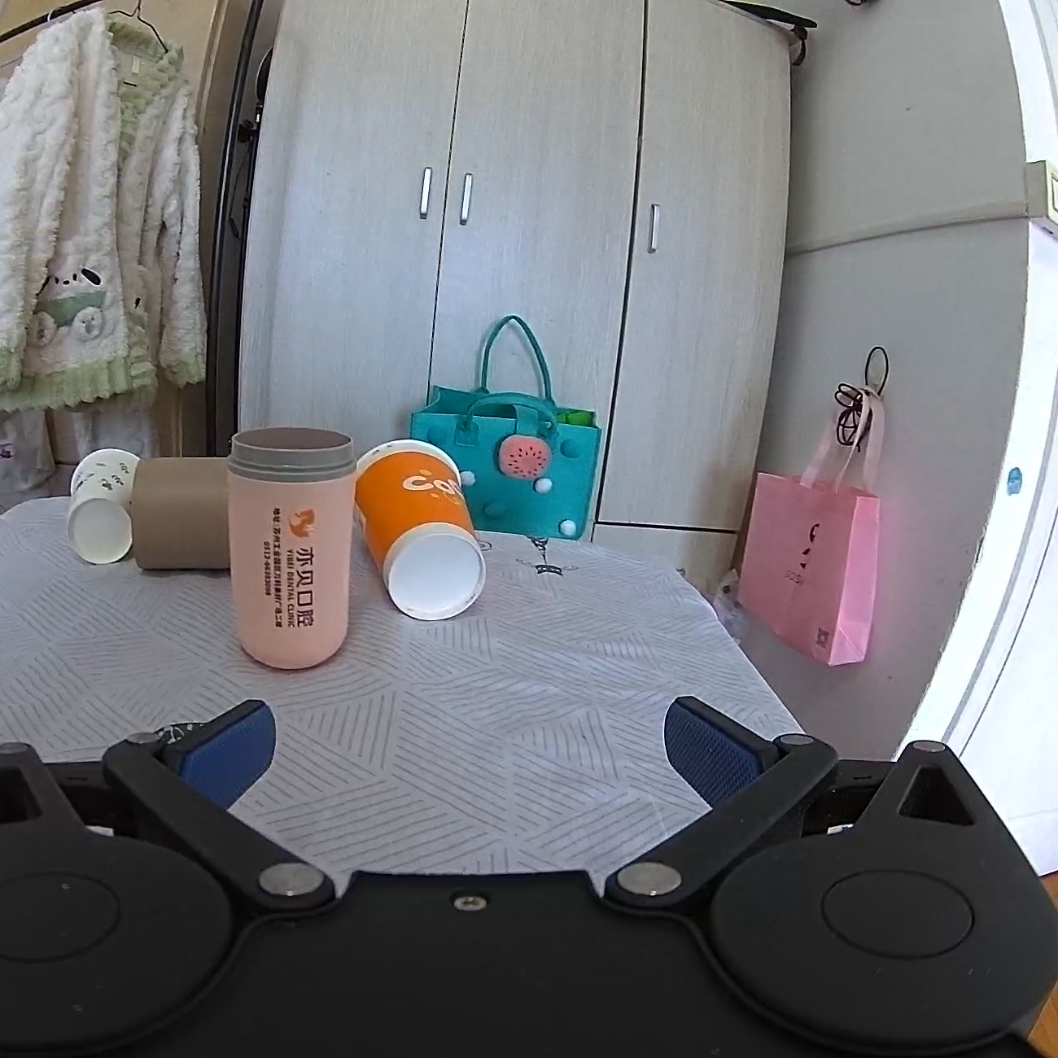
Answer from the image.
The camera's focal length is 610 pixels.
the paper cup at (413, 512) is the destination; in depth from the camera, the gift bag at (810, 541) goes closer
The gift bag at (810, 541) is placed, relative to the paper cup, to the right in this shot.
